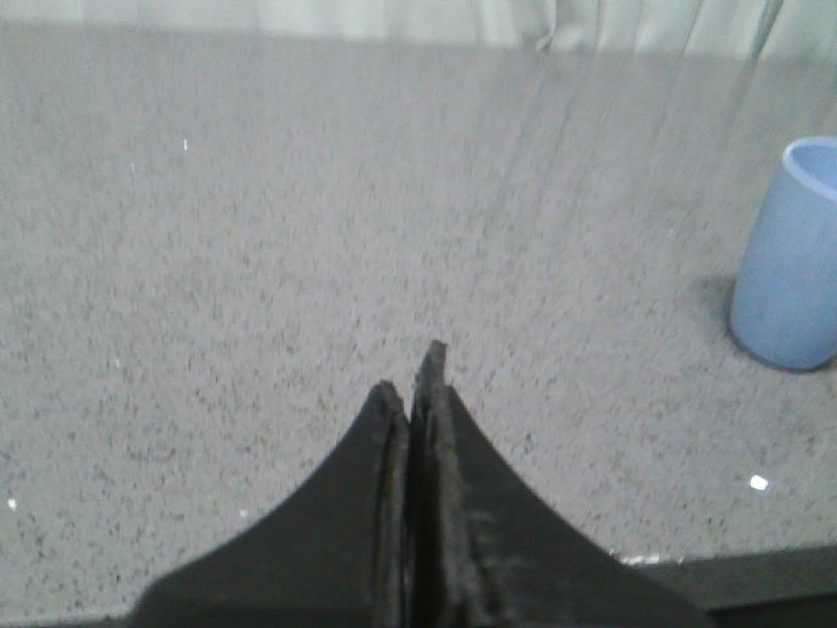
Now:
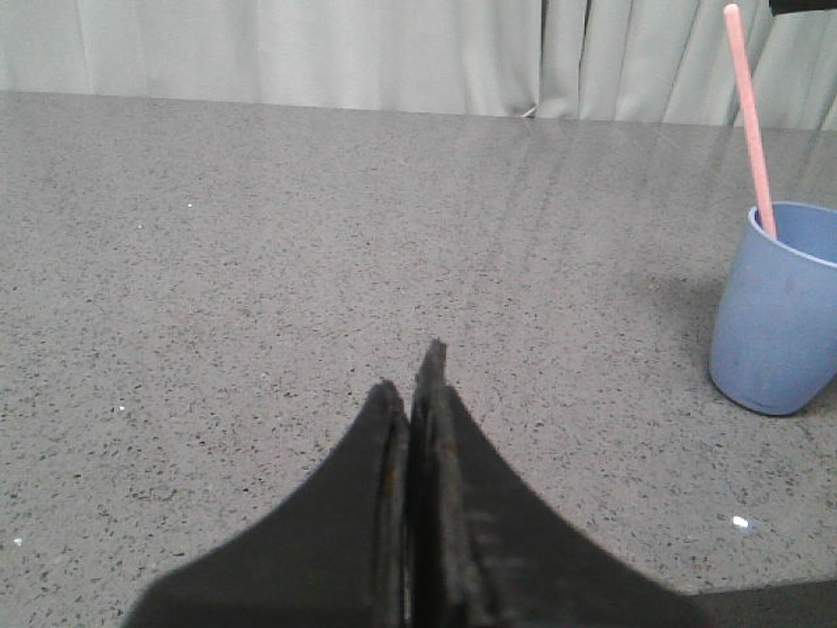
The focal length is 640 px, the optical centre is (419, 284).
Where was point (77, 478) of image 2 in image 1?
[73, 437]
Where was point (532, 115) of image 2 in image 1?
[547, 45]
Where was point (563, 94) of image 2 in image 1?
[580, 19]
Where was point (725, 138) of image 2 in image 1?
[750, 70]
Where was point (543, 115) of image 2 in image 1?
[559, 44]
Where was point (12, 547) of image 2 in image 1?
[6, 510]
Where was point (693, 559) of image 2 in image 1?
[710, 521]
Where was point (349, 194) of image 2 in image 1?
[353, 132]
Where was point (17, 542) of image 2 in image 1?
[11, 505]
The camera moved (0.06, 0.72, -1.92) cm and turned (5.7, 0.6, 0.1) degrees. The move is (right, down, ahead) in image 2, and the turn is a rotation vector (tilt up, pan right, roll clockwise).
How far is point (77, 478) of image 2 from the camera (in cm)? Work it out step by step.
Match in image 1: (73, 437)
Lens distortion: small
Corrected for the turn = (73, 437) rotated by (-5.7, -0.6, -0.1) degrees = (54, 508)
Shift in y = 508 − 478 = 30 px
Pixels from centre = 508 − 284 = 224 px
Depth = (focal length × move down − pixels from centre × move ahead) ÷ shift = (640 × 0.72 − 224 × (-1.92)) ÷ 30 = (460.8 − (-430.08)) ÷ 30 = 890.88 ÷ 30 = 29.7 cm
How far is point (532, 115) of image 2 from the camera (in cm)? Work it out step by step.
Match in image 1: (547, 45)
Lens distortion: small
Corrected for the turn = (547, 45) rotated by (-5.7, -0.6, -0.1) degrees = (536, 115)
Shift in x = 536 − 532 = 4 px, too small to triangulate
Depth by eye ≈ 82.1 cm
